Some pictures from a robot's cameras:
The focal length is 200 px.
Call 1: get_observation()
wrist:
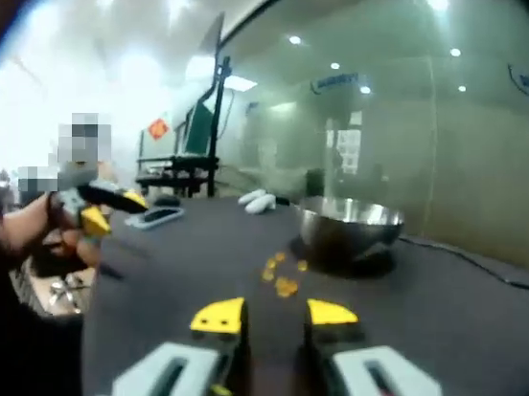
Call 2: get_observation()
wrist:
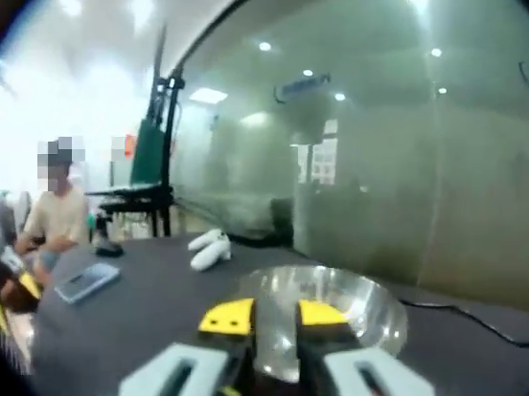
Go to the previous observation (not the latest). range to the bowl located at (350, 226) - 22.8cm.
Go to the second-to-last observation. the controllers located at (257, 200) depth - 61.3cm.
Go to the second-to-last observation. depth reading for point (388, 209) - 33.2cm.
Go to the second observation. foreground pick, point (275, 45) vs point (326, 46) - Point (326, 46).
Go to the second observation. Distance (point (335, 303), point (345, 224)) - 30.6cm.
